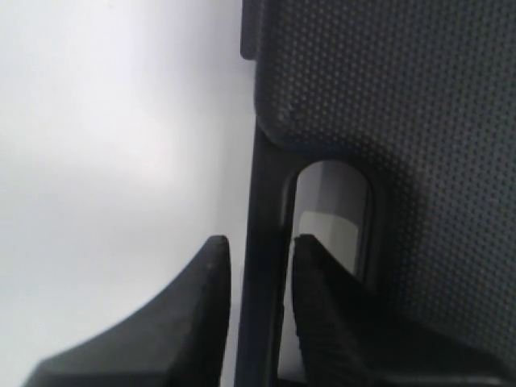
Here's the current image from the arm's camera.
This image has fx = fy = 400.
**Question:** Compute the x-y correction (tool frame, no approach) needed to point the gripper at the thin handle bar at pixel column 266, row 185. Report lengths in centimeters.
**Answer:** Right 0.1 centimetres and up 2.6 centimetres.

**Question:** Tell me how much farther the gripper must advance to line up with the thin handle bar at pixel column 266, row 185. Report lengths in centimeters.
**Answer:** Around 1.1 centimetres.

